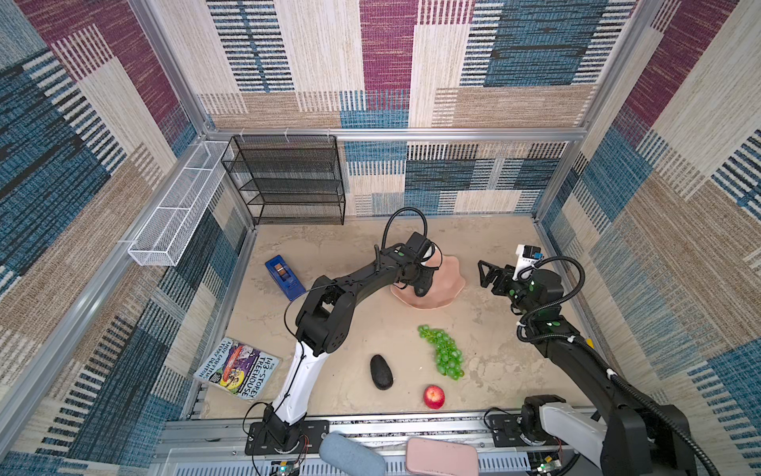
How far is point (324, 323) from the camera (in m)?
0.575
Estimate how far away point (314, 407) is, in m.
0.799
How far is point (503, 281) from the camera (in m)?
0.745
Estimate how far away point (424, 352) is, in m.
0.893
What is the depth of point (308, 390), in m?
0.650
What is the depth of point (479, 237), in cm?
117.0
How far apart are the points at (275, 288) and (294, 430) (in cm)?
48.7
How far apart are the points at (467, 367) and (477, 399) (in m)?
0.085
